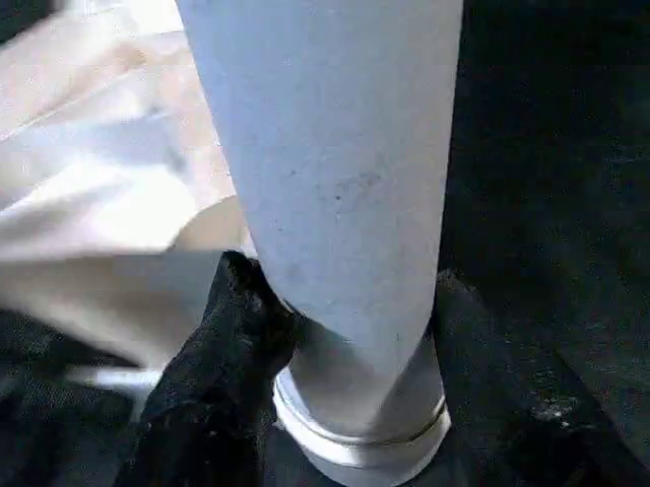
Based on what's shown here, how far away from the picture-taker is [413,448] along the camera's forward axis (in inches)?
4.34

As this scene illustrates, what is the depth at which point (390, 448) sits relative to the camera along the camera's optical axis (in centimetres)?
10.9

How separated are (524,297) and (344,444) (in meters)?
0.109

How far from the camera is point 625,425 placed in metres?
0.136

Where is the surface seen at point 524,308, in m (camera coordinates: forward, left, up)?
(0.171, -0.085, -0.027)

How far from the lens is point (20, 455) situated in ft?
0.501

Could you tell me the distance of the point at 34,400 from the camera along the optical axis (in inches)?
6.61

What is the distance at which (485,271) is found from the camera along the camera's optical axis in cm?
18.6

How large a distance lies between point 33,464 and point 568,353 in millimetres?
210

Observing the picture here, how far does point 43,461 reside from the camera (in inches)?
5.92

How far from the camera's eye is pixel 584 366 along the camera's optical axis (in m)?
0.150

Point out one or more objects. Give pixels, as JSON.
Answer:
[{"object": "leg", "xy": [335, 152]}]

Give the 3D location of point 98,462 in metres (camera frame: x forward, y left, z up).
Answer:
(0.147, 0.084, -0.080)
